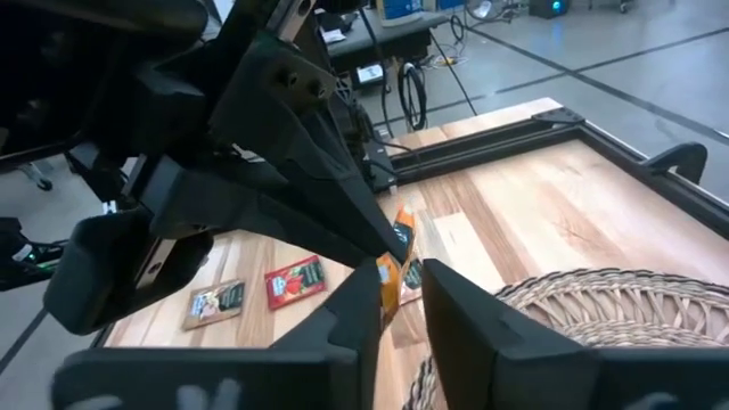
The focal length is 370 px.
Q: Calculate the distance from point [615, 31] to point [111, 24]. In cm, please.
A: 429.2 centimeters
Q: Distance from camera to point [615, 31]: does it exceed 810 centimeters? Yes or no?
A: No
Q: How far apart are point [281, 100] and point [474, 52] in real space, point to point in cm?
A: 416.6 centimeters
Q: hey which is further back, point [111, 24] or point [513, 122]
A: Point [513, 122]
